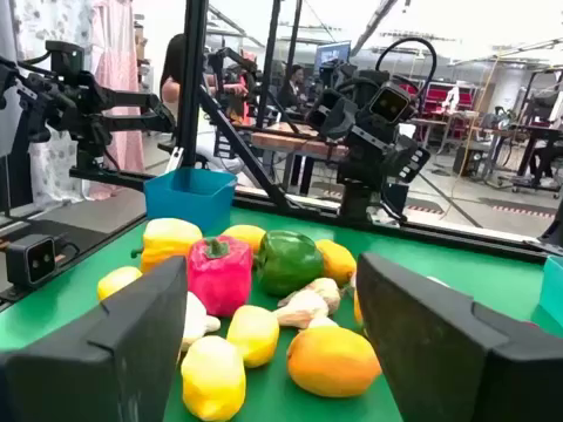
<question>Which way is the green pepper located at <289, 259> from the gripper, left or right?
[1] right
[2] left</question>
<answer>[1]</answer>
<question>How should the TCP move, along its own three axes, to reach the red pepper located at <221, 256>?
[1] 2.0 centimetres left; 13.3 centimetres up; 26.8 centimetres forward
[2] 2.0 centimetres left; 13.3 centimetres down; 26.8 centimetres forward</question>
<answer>[2]</answer>
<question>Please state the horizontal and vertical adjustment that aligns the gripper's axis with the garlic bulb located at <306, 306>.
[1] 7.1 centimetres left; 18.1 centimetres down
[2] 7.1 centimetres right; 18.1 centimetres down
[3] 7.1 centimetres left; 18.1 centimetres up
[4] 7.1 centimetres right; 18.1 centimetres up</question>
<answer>[2]</answer>
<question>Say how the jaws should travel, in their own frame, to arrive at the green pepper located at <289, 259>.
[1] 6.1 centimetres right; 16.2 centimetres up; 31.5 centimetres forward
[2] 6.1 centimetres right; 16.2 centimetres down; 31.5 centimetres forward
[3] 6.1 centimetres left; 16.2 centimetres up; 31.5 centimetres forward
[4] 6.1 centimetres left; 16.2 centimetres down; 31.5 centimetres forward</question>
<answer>[2]</answer>
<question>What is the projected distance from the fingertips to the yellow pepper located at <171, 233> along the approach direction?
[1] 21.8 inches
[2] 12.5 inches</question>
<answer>[2]</answer>
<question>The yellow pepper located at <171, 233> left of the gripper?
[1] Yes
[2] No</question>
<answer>[1]</answer>
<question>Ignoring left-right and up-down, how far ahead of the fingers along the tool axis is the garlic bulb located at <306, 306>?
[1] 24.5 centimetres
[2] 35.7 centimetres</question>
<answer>[1]</answer>
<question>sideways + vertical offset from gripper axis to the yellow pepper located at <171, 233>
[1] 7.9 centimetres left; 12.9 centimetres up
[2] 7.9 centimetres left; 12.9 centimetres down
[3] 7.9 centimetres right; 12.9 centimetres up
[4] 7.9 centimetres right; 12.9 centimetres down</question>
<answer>[2]</answer>
